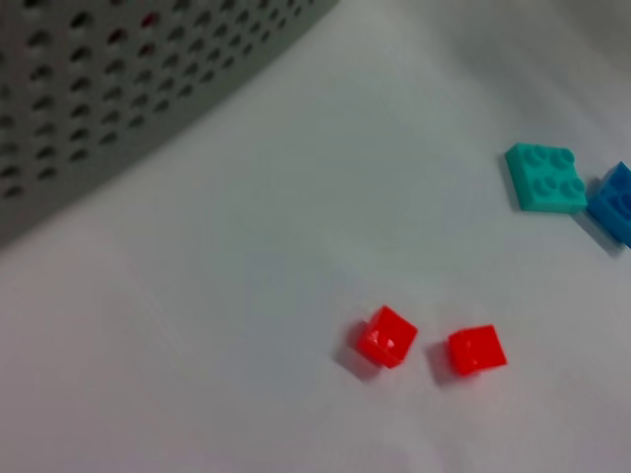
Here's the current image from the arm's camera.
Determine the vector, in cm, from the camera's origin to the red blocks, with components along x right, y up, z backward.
(2.8, -3.4, -21.3)
